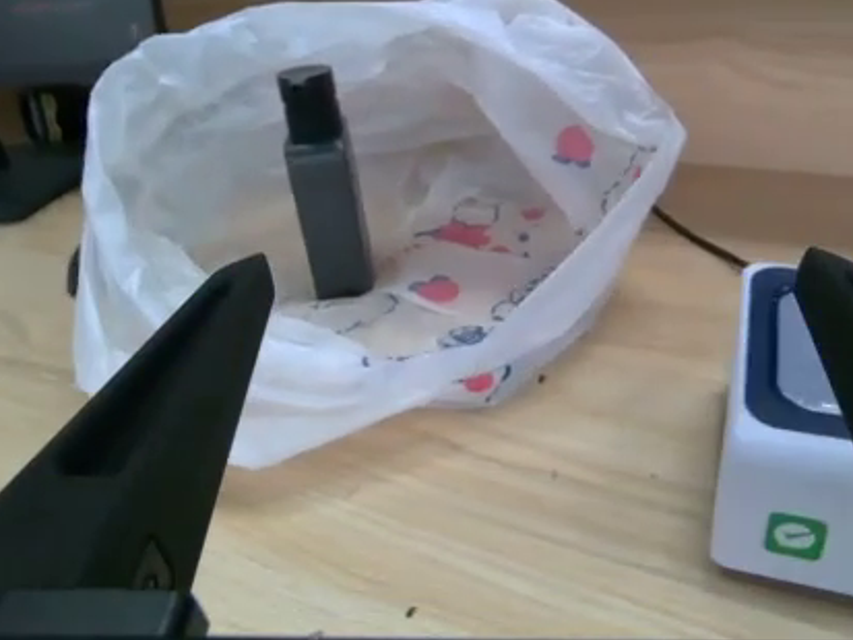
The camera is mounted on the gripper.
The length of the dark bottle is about 13.4 cm.
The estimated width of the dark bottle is 3.6 cm.
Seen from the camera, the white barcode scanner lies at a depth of 21.6 cm.
